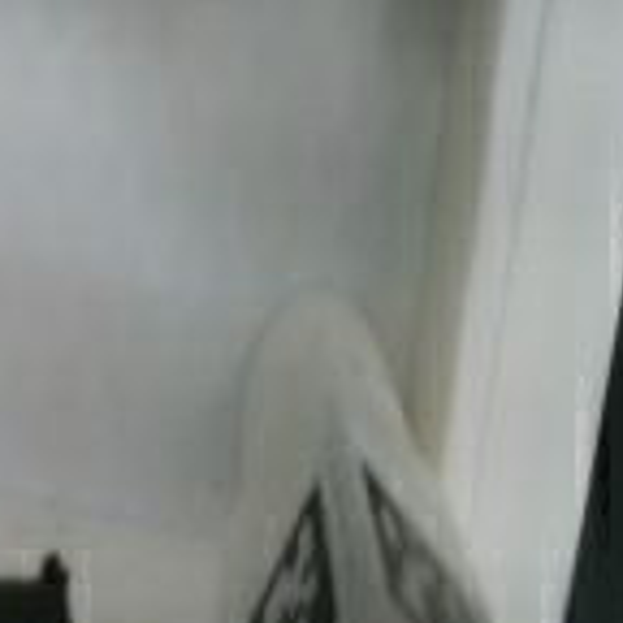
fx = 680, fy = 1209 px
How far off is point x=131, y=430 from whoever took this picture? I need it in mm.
Its depth is about 145 mm.

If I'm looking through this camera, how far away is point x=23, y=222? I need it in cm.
Roughly 13.6 cm.

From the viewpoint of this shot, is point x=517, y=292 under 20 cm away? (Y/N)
Y.

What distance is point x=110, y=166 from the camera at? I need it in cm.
It's 13.6 cm away.

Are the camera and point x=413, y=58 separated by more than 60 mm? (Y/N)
Y.

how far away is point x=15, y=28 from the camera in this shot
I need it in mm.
The camera is 130 mm from point x=15, y=28.

